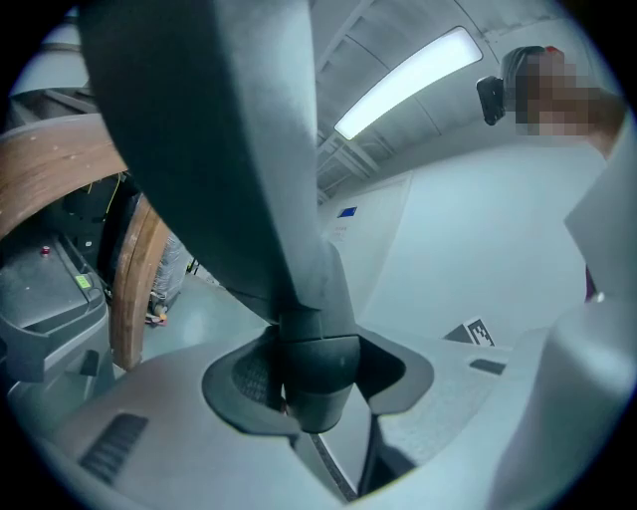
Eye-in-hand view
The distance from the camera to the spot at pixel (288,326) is 82 millimeters.
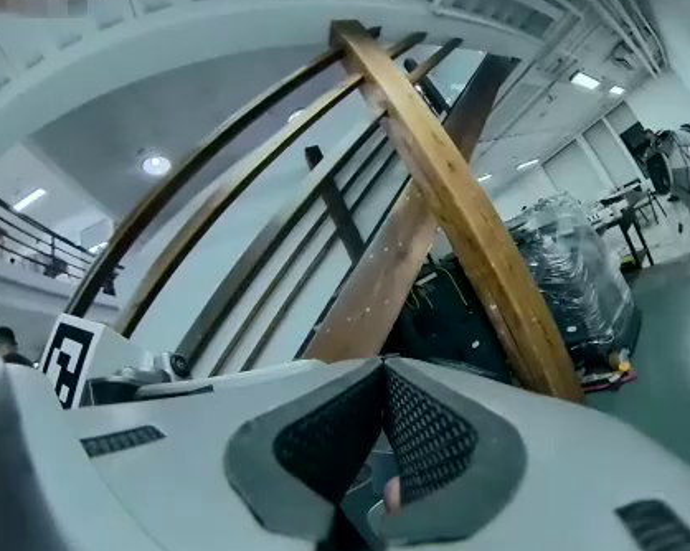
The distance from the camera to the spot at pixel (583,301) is 911 millimeters.
